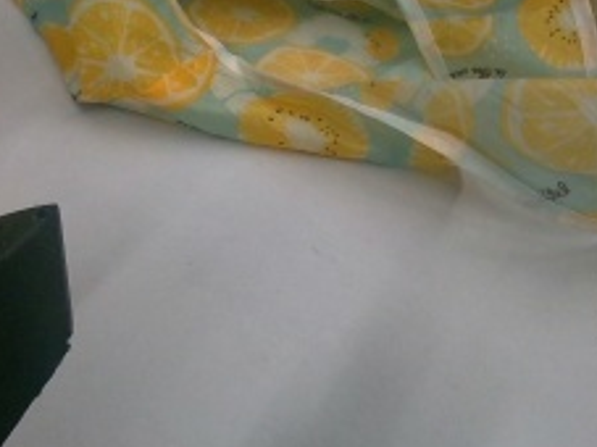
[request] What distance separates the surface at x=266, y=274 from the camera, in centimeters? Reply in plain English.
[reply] The z-distance from the camera to the surface at x=266, y=274 is 19.0 cm.
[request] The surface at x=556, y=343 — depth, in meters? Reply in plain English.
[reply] Seen from the camera, the surface at x=556, y=343 lies at a depth of 0.191 m.
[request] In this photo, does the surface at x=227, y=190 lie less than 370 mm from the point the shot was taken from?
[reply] yes
